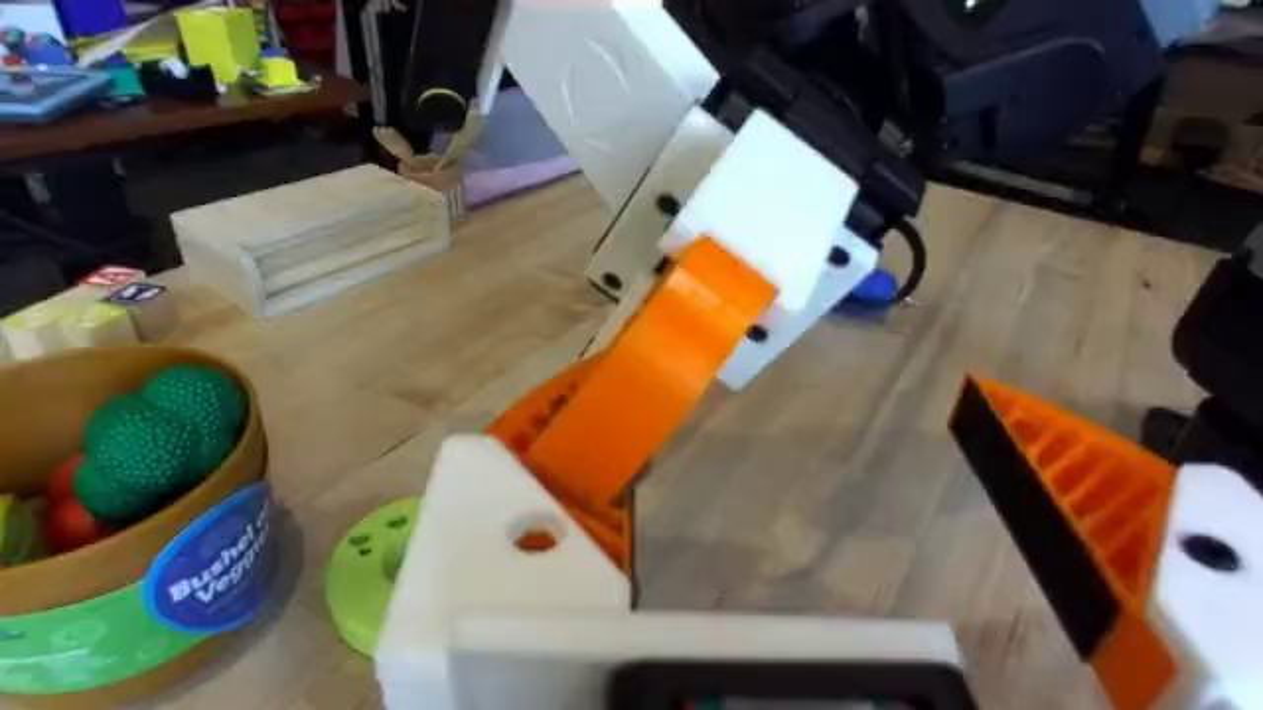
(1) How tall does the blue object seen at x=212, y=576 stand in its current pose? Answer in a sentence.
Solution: In this pose, the height of the blue object seen at x=212, y=576 is 8.3cm.
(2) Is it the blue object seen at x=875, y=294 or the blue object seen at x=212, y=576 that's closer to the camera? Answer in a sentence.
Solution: Of the blue object seen at x=875, y=294 and the blue object seen at x=212, y=576, the lower depth value goes to the blue object seen at x=212, y=576.
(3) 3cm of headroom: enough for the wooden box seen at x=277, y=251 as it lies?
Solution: No
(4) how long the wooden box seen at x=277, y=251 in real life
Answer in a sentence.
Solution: Measured along its longest side, the wooden box seen at x=277, y=251 is about 20.9cm.
